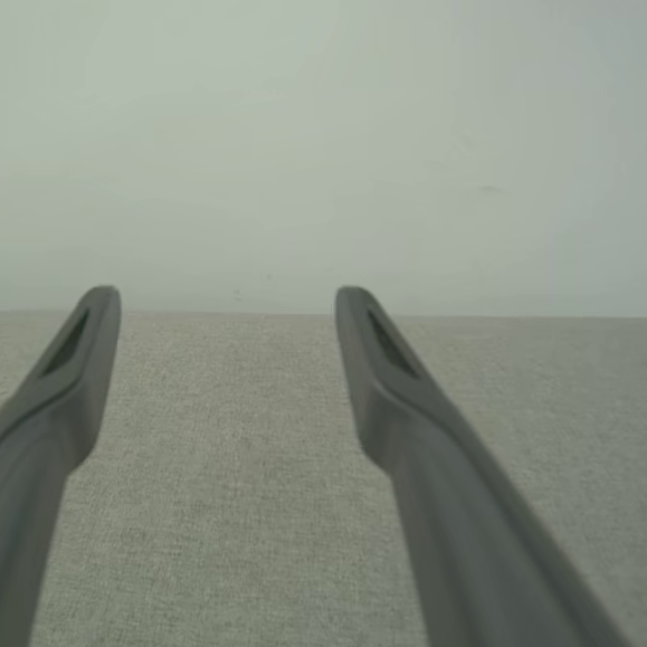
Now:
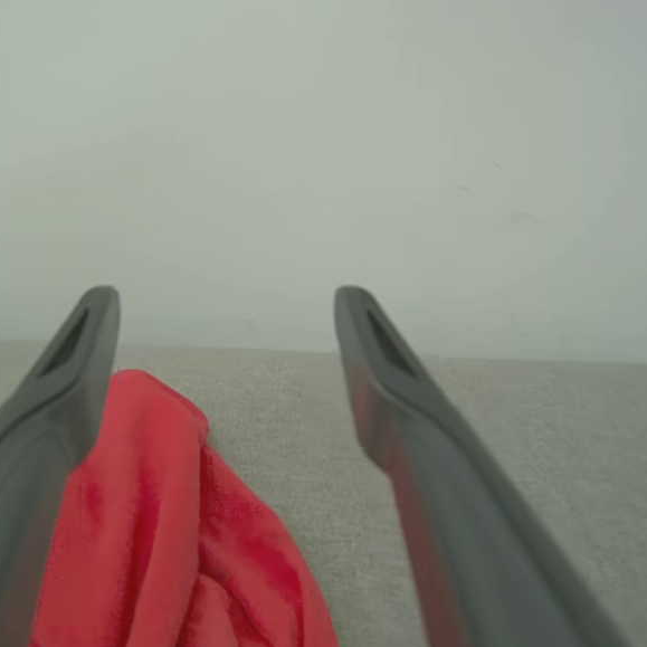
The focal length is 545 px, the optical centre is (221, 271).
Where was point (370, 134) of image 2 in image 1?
[345, 111]
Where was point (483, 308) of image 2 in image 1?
[452, 274]
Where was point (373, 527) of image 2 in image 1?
[342, 450]
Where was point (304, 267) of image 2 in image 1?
[285, 238]
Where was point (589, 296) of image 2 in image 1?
[549, 260]
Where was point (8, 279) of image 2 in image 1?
[3, 255]
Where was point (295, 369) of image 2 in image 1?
[276, 326]
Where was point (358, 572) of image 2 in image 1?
[328, 484]
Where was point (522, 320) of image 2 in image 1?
[488, 284]
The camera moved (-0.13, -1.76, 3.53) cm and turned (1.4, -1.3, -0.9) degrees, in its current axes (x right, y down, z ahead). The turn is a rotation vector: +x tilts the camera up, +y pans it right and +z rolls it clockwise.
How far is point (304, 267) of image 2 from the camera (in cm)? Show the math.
Match in image 1: (285, 238)
Lens distortion: small
With the camera's turn undone = (285, 238) rotated by (-1.4, 1.3, 0.9) degrees = (298, 252)
Parallax in y = 252 - 267 = -15 px
Pixels from centre = 252 - 271 = -19 px
Depth = (focal length * move down - pixels from centre * move ahead) / parallax = (545 * (-1.76) - (-19) * 3.53) / (-15) = (-959.2 - (-67.07)) / (-15) = -892.13 / (-15) = 59.5 cm
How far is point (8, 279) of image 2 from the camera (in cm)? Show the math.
Match in image 1: (3, 255)
Lens distortion: small
With the camera's turn undone = (3, 255) rotated by (-1.4, 1.3, 0.9) degrees = (17, 265)
Parallax in y = 265 - 279 = -14 px
Pixels from centre = 265 - 271 = -6 px
Depth = (focal length * move down - pixels from centre * move ahead) / parallax = (545 * (-1.76) - (-6) * 3.53) / (-14) = (-959.2 - (-21.18)) / (-14) = -938.02 / (-14) = 67.0 cm
